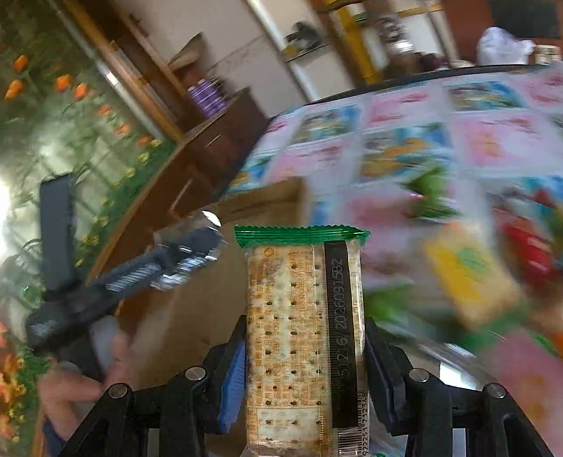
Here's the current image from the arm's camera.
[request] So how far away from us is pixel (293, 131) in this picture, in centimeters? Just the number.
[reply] 52.9
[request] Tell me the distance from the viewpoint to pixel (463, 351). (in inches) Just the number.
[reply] 5.4
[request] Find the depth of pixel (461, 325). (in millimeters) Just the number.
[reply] 150
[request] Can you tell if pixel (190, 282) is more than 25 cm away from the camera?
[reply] yep
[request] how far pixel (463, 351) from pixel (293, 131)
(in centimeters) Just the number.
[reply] 49.2
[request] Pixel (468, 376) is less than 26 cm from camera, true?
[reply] yep
